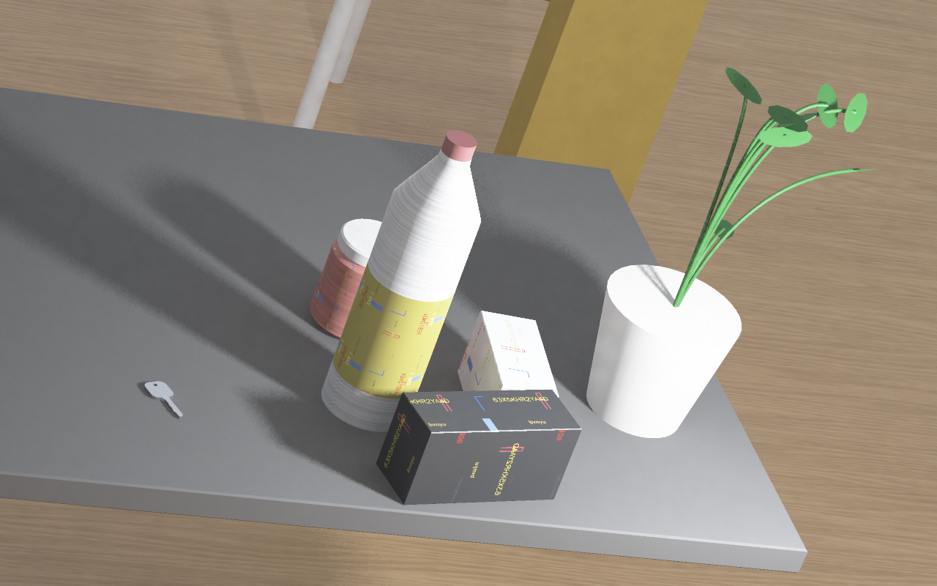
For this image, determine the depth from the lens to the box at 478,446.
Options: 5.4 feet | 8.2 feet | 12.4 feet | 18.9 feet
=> 12.4 feet
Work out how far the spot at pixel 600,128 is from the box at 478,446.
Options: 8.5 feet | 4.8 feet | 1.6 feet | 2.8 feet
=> 4.8 feet
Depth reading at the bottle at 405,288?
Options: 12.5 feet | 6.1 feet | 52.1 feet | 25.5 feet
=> 12.5 feet
